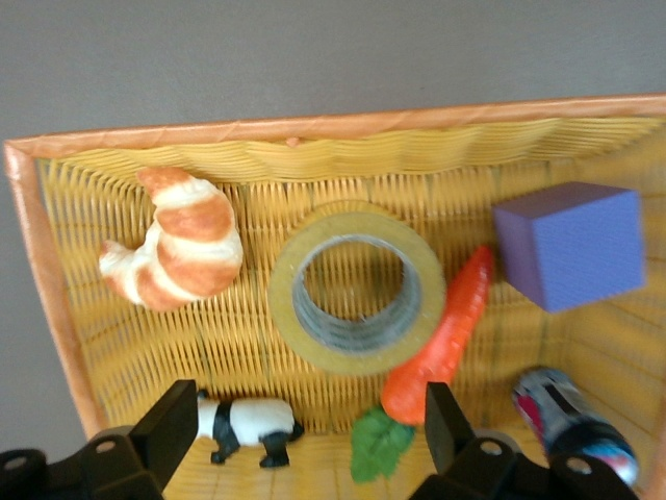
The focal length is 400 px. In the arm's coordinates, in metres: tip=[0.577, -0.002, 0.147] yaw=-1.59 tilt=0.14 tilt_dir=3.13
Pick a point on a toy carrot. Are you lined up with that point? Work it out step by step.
Toy carrot: at (444, 340)
Going straight down, the gripper lands at: (322, 292)
Error right in the image ≈ 0.087 m
Error up in the image ≈ -0.026 m
Image right, in the arm's axes = (cos(yaw), sin(yaw)) = (cos(-1.59), sin(-1.59)) = (-0.019, -1.000)
Image up, in the arm's axes = (-sin(yaw), cos(yaw)) = (1.000, -0.019)
Move = error right × image right + error up × image up = 0.087 × (-0.019, -1.000) + (-0.026) × (1.000, -0.019) = (-0.028, -0.087) m
Target = tip + move = (0.577, -0.002) + (-0.028, -0.087) = (0.549, -0.089) m
Distance to move = √((-0.028)² + (-0.087)²) = 0.091 m
Lined up (within 0.02 m)? 0.091 ≥ 0.02, so no
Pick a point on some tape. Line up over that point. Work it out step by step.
Tape: at (357, 288)
Going straight down, the gripper lands at: (322, 292)
Error right in the image ≈ 0.027 m
Error up in the image ≈ 0.003 m
Image right, in the arm's axes = (cos(yaw), sin(yaw)) = (cos(-1.59), sin(-1.59)) = (-0.019, -1.000)
Image up, in the arm's axes = (-sin(yaw), cos(yaw)) = (1.000, -0.019)
Move = error right × image right + error up × image up = 0.027 × (-0.019, -1.000) + 0.003 × (1.000, -0.019) = (0.002, -0.027) m
Target = tip + move = (0.577, -0.002) + (0.002, -0.027) = (0.579, -0.029) m
Distance to move = √(0.002² + (-0.027)²) = 0.027 m
Lined up before moving (within 0.02 m)? 0.027 ≥ 0.02, so no
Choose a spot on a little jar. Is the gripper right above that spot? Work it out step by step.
Little jar: at (574, 424)
Going straight down, the gripper lands at: (322, 292)
Error right in the image ≈ 0.164 m
Error up in the image ≈ -0.071 m
Image right, in the arm's axes = (cos(yaw), sin(yaw)) = (cos(-1.59), sin(-1.59)) = (-0.019, -1.000)
Image up, in the arm's axes = (-sin(yaw), cos(yaw)) = (1.000, -0.019)
Move = error right × image right + error up × image up = 0.164 × (-0.019, -1.000) + (-0.071) × (1.000, -0.019) = (-0.074, -0.163) m
Target = tip + move = (0.577, -0.002) + (-0.074, -0.163) = (0.503, -0.165) m
Distance to move = √((-0.074)² + (-0.163)²) = 0.179 m
Lined up (within 0.02 m)? 0.179 ≥ 0.02, so no
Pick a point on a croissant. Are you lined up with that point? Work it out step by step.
Croissant: at (180, 253)
Going straight down, the gripper lands at: (322, 292)
Error right in the image ≈ -0.084 m
Error up in the image ≈ 0.044 m
Image right, in the arm's axes = (cos(yaw), sin(yaw)) = (cos(-1.59), sin(-1.59)) = (-0.019, -1.000)
Image up, in the arm's axes = (-sin(yaw), cos(yaw)) = (1.000, -0.019)
Move = error right × image right + error up × image up = -0.084 × (-0.019, -1.000) + 0.044 × (1.000, -0.019) = (0.046, 0.083) m
Target = tip + move = (0.577, -0.002) + (0.046, 0.083) = (0.623, 0.081) m
Distance to move = √(0.046² + 0.083²) = 0.095 m
Lined up (within 0.02 m)? 0.095 ≥ 0.02, so no
